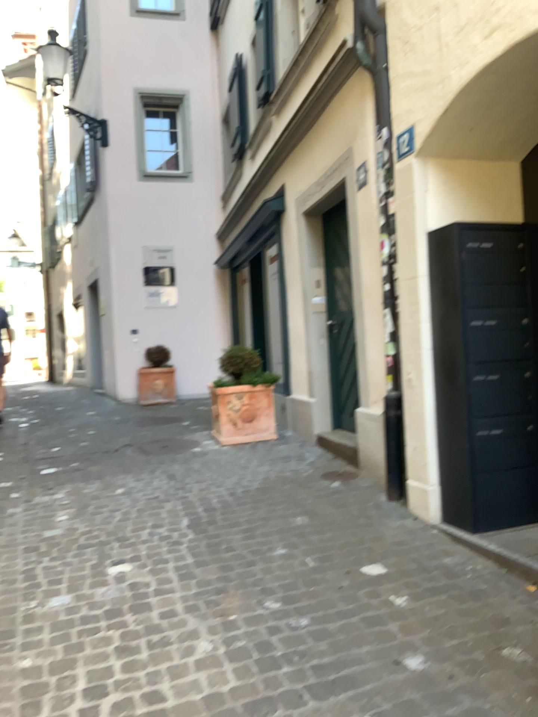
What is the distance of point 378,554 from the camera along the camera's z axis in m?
3.12

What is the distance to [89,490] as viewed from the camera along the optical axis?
4.38 meters

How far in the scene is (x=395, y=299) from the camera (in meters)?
3.80

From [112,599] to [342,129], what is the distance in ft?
11.6

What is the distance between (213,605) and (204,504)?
1336mm

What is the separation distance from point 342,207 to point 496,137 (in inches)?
68.0

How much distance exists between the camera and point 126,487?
4.39m

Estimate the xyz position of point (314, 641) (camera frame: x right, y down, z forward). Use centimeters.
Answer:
(17, 111, 234)

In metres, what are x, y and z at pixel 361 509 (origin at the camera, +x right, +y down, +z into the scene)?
(0.57, 0.96, 3.77)

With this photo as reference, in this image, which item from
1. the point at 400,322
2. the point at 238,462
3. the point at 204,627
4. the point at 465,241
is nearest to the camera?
the point at 204,627

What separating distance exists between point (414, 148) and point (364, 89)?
2.69ft

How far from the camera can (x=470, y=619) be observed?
2.47 metres

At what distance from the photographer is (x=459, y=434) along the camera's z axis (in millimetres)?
3379

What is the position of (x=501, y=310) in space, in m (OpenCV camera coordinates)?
(1.27, -0.25, 3.29)

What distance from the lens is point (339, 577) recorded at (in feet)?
9.46

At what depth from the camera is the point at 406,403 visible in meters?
3.74

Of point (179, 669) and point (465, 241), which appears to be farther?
point (465, 241)

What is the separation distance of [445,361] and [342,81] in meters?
2.34

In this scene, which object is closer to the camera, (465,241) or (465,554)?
(465,554)

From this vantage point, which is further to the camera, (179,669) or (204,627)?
(204,627)

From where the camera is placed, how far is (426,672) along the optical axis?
2.13 m

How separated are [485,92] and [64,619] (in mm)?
3192

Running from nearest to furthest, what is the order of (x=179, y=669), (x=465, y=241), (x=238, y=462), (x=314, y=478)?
1. (x=179, y=669)
2. (x=465, y=241)
3. (x=314, y=478)
4. (x=238, y=462)
